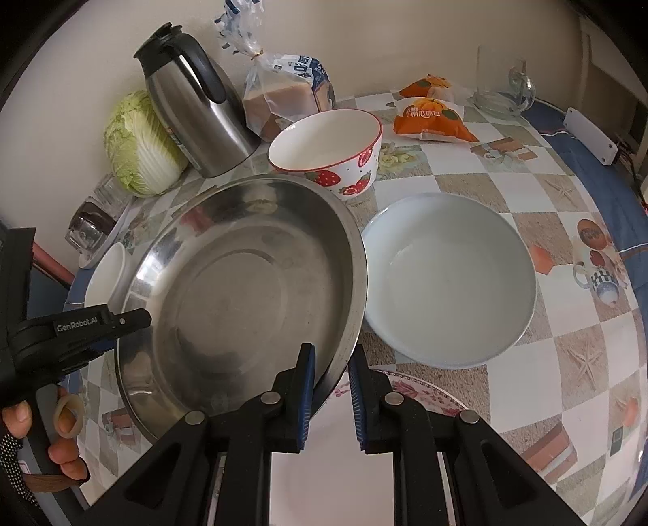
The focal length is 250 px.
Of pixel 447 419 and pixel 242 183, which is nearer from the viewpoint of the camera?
pixel 447 419

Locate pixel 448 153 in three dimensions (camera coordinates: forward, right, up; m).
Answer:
(0.241, 0.142, 0.157)

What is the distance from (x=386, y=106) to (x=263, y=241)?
325 millimetres

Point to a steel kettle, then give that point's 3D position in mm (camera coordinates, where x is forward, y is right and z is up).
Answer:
(190, 101), at (238, -195, 260)

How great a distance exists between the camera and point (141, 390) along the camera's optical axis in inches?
6.00

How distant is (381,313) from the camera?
0.148 metres

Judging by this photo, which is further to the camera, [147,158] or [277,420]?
[147,158]

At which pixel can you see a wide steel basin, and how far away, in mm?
[242,291], 190 mm

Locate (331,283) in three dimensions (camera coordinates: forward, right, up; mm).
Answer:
(165, 2, 1)

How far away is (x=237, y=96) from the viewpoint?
28.8 cm

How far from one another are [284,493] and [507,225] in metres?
0.244

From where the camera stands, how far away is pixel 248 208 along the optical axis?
210 mm

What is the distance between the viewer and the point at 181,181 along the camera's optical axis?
392mm

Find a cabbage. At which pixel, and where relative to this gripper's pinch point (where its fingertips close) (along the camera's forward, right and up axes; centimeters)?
(137, 141), offset (13.7, -31.5, 27.3)

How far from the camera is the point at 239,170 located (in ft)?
1.098

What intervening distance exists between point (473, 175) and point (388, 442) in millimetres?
267

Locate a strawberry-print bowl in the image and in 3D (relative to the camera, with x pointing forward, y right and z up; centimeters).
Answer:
(328, 149), at (25.9, 0.0, 15.8)

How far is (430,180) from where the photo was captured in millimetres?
229

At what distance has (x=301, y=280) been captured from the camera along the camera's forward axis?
0.177m

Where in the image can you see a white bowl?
(103, 278)

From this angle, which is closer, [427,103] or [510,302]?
[510,302]

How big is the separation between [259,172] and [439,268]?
26.9 cm

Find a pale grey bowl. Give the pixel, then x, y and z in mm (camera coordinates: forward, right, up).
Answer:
(450, 278), at (162, 86, 4)
